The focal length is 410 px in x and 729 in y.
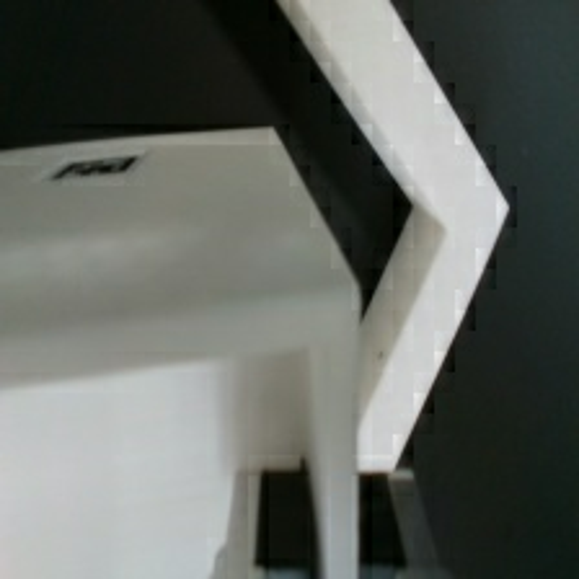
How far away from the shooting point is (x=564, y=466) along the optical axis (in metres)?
0.231

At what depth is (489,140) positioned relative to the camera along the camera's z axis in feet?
0.626

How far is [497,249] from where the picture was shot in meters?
0.200

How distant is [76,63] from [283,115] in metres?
0.080

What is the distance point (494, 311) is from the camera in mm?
206

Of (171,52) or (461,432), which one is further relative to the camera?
(461,432)

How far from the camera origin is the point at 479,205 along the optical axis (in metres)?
0.163

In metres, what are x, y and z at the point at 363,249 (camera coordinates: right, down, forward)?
(0.032, -0.009, 0.188)

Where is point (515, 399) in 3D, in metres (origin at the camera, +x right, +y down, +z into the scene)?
(0.117, 0.034, 0.217)

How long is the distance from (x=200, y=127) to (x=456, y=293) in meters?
0.111

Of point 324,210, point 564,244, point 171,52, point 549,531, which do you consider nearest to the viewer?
point 171,52

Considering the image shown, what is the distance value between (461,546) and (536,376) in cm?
6.6

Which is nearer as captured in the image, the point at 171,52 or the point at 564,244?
the point at 171,52

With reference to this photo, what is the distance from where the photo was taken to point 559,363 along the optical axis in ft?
0.718

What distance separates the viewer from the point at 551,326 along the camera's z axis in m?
0.214

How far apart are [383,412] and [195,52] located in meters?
0.111

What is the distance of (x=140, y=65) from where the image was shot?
159 millimetres

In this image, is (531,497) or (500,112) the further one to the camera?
(531,497)

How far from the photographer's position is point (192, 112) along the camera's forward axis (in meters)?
0.165

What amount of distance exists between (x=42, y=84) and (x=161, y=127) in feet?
0.141

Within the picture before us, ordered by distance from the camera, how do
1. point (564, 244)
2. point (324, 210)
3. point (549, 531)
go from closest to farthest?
point (324, 210), point (564, 244), point (549, 531)

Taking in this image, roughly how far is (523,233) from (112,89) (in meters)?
0.190

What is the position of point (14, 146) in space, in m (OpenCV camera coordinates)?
(-0.106, -0.030, 0.155)
